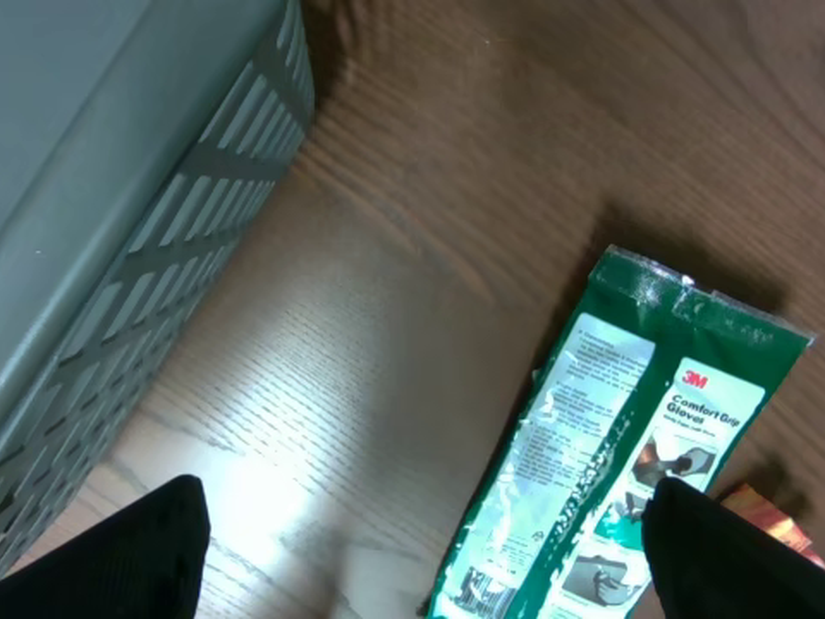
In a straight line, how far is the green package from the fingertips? Around 291 mm.
